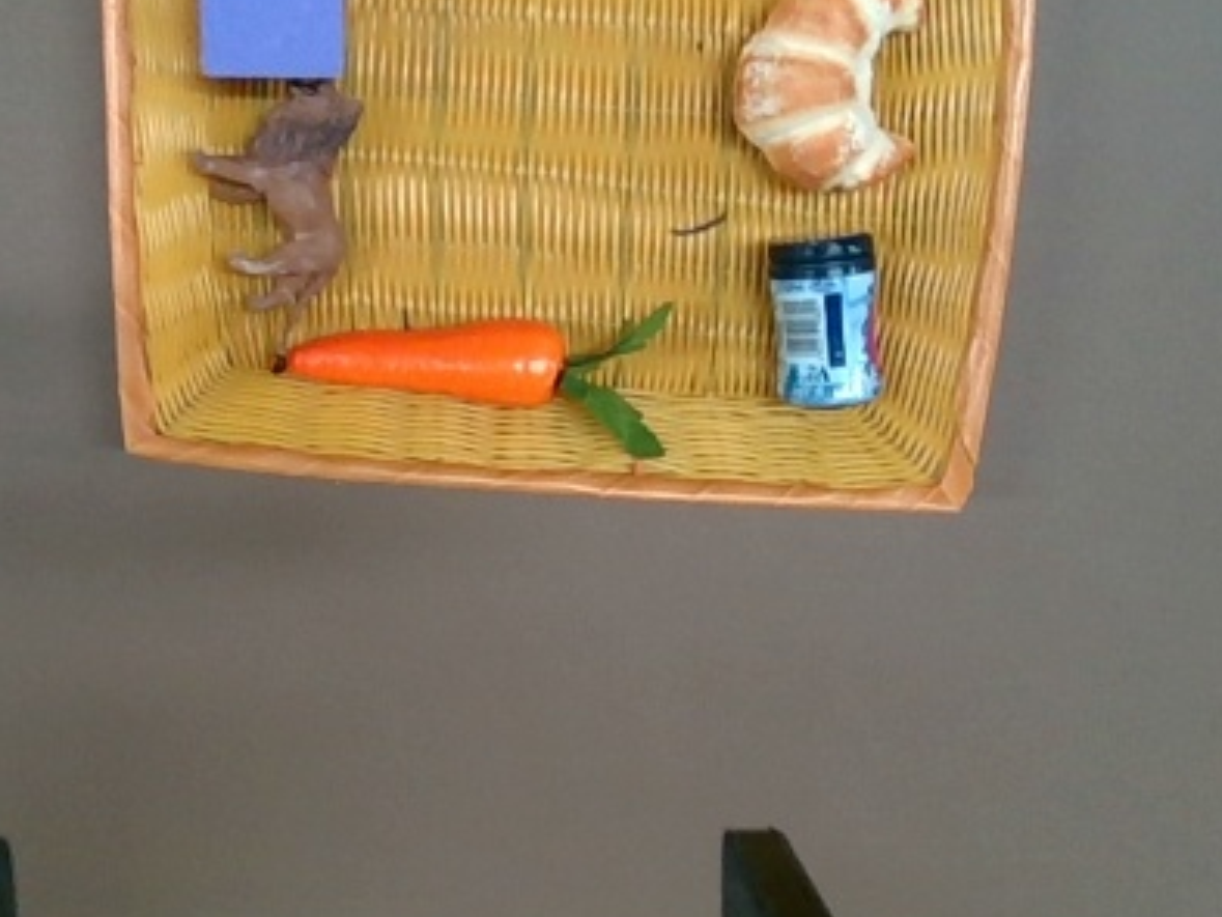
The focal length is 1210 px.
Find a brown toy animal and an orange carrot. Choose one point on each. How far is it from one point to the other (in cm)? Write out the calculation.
Brown toy animal: at (303, 132), depth ~ 53.8 cm
Orange carrot: at (502, 362), depth ~ 56.1 cm
Difference across the image ~ 13.6 cm
Depth difference = 56.1 - 53.8 = 2.3 cm
Straight-line distance = sqrt(difference across the image**2 + depth difference**2) = sqrt(13.6**2 + 2.3**2) = 13.8 cm
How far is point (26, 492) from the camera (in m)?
0.61
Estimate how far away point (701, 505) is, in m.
0.61
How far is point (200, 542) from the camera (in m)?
0.61
